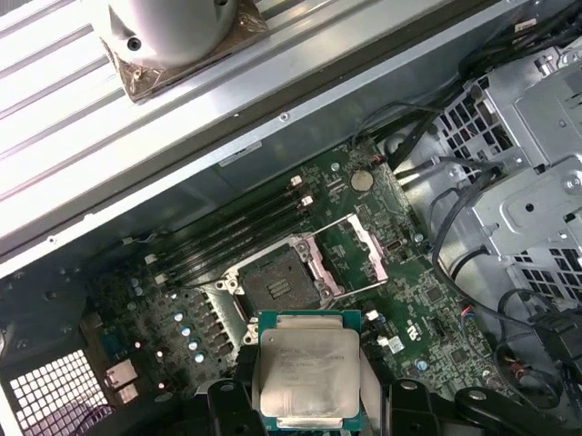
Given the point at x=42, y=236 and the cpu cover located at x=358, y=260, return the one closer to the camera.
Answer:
The point at x=42, y=236.
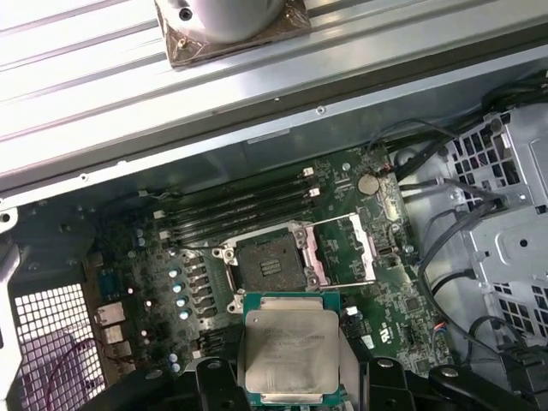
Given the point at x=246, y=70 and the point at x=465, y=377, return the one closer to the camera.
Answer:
The point at x=465, y=377.
